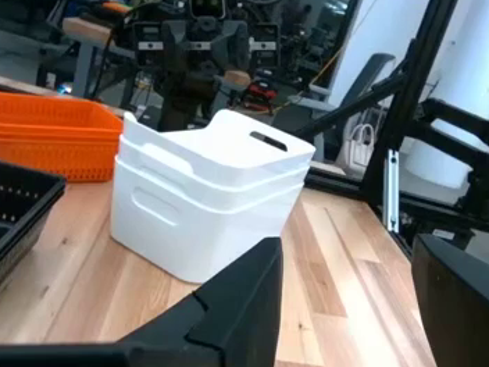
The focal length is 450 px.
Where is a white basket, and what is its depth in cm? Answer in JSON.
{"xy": [188, 237], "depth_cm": 40.7}
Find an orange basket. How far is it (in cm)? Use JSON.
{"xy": [53, 134], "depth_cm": 48.3}
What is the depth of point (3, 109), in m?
0.51
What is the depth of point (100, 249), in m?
0.43
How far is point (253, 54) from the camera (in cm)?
58.3
